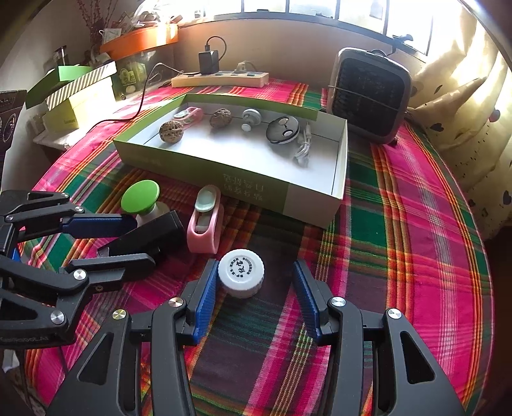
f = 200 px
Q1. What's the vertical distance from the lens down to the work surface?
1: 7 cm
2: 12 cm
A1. 2

